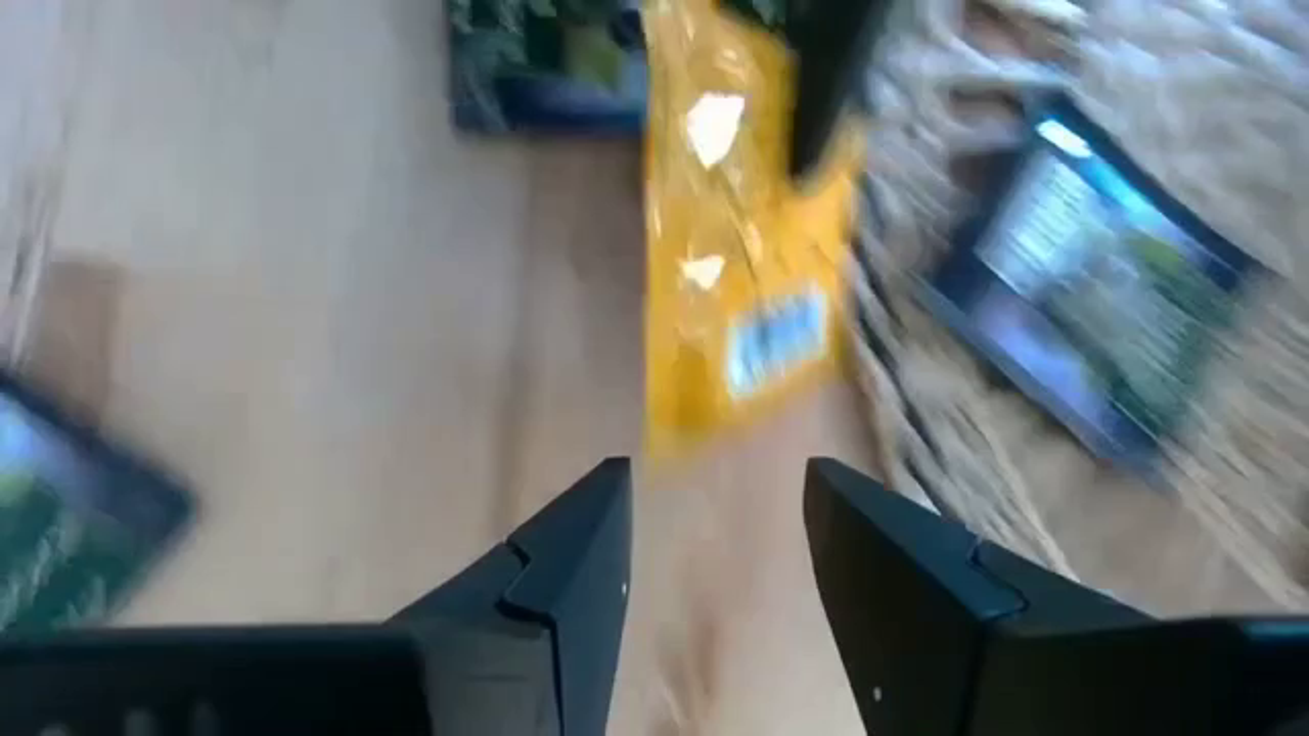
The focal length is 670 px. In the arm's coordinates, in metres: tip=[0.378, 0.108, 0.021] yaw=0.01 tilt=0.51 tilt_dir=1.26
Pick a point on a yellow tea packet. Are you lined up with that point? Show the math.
Yellow tea packet: pixel (747, 232)
Spot straight below the gripper: (696, 476)
Gap right in the image ~ 0.001 m
Gap up in the image ~ 0.040 m
Image right, in the arm's axes = (cos(yaw), sin(yaw)) = (cos(0.01), sin(0.01)) = (1.000, 0.010)
Image up, in the arm's axes = (-sin(yaw), cos(yaw)) = (-0.010, 1.000)
Move = gap right * image right + gap up * image up = 0.001 * (1.000, 0.010) + 0.040 * (-0.010, 1.000) = (0.001, 0.040) m
Goal = tip + move = (0.378, 0.108) + (0.001, 0.040) = (0.379, 0.148) m
Distance to move = sqrt(0.001**2 + 0.040**2) = 0.040 m
Lined up (within 0.02 m)? 0.040 >= 0.02, so no
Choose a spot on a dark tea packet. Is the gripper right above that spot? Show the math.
Dark tea packet: pixel (1089, 287)
Spot straight below the gripper: (696, 476)
Gap right in the image ~ 0.091 m
Gap up in the image ~ 0.042 m
Image right, in the arm's axes = (cos(yaw), sin(yaw)) = (cos(0.01), sin(0.01)) = (1.000, 0.010)
Image up, in the arm's axes = (-sin(yaw), cos(yaw)) = (-0.010, 1.000)
Move = gap right * image right + gap up * image up = 0.091 * (1.000, 0.010) + 0.042 * (-0.010, 1.000) = (0.091, 0.043) m
Goal = tip + move = (0.378, 0.108) + (0.091, 0.043) = (0.469, 0.151) m
Distance to move = sqrt(0.091**2 + 0.043**2) = 0.101 m
Lined up (within 0.02 m)? 0.101 >= 0.02, so no
